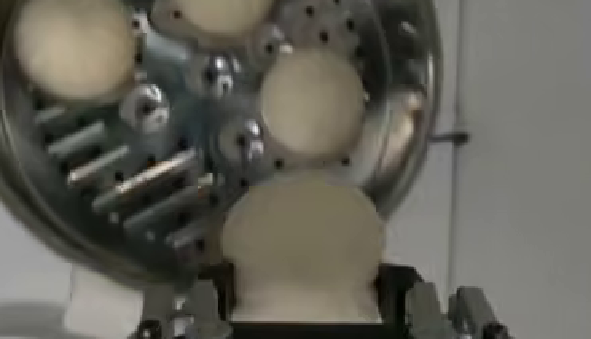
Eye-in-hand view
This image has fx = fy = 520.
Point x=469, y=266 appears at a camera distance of 56.5 cm.
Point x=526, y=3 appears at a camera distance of 61.2 cm.
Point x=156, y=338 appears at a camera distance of 14.9 cm.
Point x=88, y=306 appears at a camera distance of 29.4 cm.
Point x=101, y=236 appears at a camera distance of 35.3 cm.
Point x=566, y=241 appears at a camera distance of 59.6 cm.
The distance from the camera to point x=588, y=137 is 61.6 cm.
